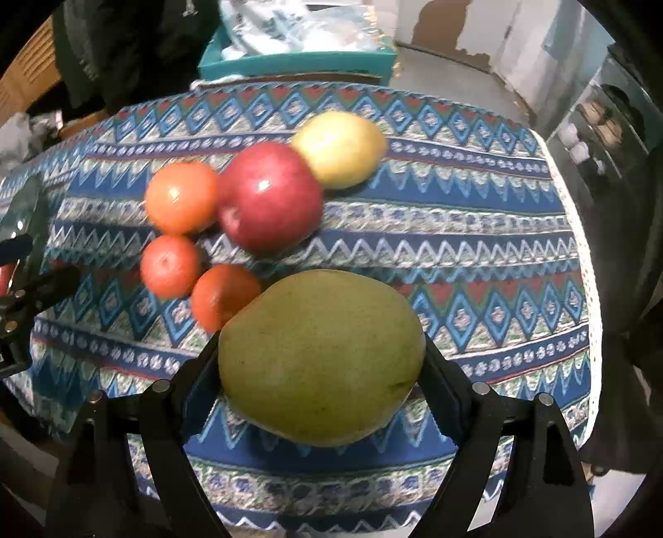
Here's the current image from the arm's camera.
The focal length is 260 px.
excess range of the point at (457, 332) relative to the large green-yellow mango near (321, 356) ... 9.4cm
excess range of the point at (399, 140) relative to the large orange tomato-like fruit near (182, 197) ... 7.8cm
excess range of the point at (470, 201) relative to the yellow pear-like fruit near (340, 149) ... 5.3cm
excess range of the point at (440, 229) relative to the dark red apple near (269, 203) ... 6.5cm
